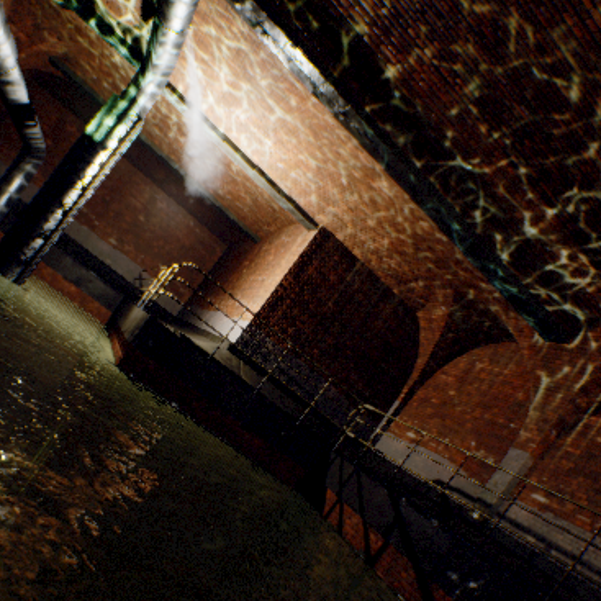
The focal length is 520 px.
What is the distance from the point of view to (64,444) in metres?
9.53

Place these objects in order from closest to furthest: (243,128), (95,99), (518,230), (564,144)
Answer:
(564,144) → (518,230) → (243,128) → (95,99)

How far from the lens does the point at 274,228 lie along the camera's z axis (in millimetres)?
17492

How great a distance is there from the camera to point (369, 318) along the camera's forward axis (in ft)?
47.3

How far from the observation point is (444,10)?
6.79 metres

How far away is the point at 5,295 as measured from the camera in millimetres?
10924

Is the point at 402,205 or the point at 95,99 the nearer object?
the point at 402,205

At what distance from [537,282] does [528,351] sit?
2241 mm

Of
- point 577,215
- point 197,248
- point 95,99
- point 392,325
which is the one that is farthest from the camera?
point 197,248

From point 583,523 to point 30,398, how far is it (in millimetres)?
16128

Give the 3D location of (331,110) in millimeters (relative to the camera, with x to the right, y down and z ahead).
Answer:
(435, -2901, 8962)

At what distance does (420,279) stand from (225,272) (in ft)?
28.3

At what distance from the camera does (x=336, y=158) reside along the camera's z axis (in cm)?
1124

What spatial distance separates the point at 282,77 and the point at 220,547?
938cm

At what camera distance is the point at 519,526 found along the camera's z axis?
9.57 m

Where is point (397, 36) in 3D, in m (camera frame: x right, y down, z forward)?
(1.18, -3.26, 7.46)

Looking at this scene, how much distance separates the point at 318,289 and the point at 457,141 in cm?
620

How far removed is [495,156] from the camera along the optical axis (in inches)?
320

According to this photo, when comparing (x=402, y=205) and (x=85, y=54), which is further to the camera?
(x=85, y=54)

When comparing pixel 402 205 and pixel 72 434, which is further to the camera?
pixel 402 205

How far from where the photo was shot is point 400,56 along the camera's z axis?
25.1 feet

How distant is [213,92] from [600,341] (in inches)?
358

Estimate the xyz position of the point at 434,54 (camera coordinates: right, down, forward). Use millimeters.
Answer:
(1636, -2993, 7365)
